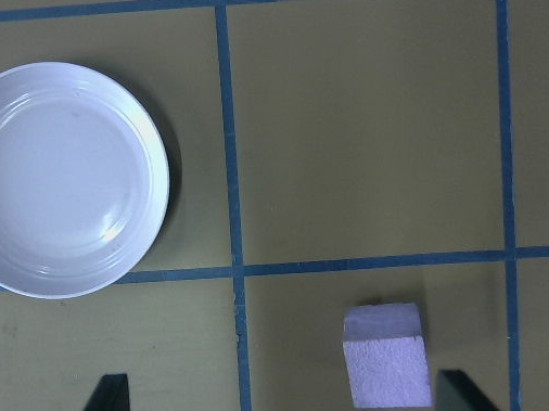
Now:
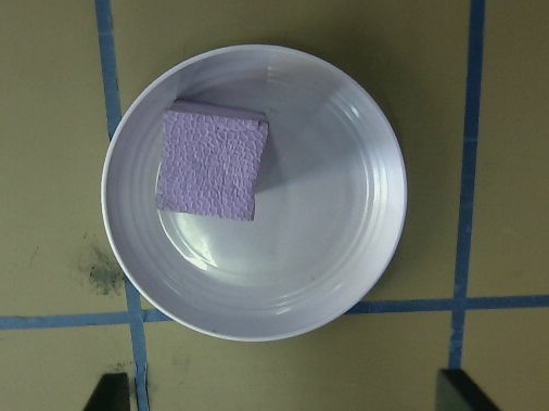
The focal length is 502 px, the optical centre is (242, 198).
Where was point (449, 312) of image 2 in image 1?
[231, 279]
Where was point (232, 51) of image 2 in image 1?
[33, 68]
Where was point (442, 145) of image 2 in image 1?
[208, 139]
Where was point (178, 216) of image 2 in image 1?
[1, 196]
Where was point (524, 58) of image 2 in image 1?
[262, 71]
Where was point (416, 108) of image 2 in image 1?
[185, 111]
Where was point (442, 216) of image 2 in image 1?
[214, 196]
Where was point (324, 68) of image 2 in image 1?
[103, 79]
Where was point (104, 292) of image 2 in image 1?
out of view
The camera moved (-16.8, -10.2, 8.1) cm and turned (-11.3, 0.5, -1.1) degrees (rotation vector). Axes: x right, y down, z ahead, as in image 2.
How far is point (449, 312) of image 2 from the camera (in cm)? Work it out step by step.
Same point in image 1: (231, 279)
Lens distortion: small
Without the rotation = (231, 279) rotated by (11.3, -0.5, 1.1) degrees = (226, 179)
Disparity in x = 226 - 449 = -223 px
Pixels from centre = 226 - 242 = -16 px
Depth = (focal length * move right - pixels from centre * move ahead) / disparity = (502 * (-16.8) - (-16) * 8.1) / (-223) = (-8433.6 - (-129.6)) / (-223) = -8304 / (-223) = 37.2 cm
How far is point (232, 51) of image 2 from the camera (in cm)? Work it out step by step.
Same point in image 1: (33, 68)
Lens distortion: small
Without the rotation = (33, 68) rotated by (11.3, -0.5, 1.1) degrees = (15, -50)
Disparity in x = 15 - 232 = -217 px
Pixels from centre = 15 - 242 = -227 px
Depth = (focal length * move right - pixels from centre * move ahead) / disparity = (502 * (-16.8) - (-227) * 8.1) / (-217) = (-8433.6 - (-1838.7)) / (-217) = -6594.9 / (-217) = 30.4 cm
